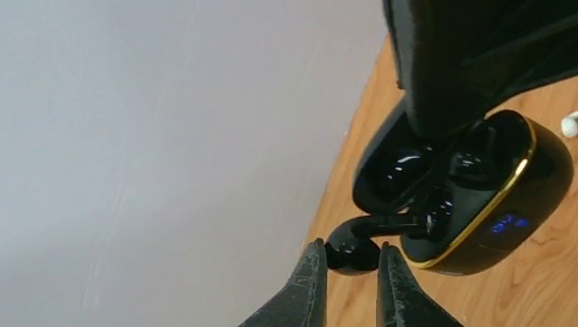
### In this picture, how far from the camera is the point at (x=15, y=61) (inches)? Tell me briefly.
About 21.4 inches.

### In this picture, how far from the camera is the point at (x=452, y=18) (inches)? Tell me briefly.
About 3.8 inches.

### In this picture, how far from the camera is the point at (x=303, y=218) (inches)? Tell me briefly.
About 27.7 inches.

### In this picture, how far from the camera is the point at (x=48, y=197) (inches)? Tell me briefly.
About 22.8 inches.

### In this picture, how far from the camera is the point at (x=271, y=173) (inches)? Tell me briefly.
About 26.5 inches.

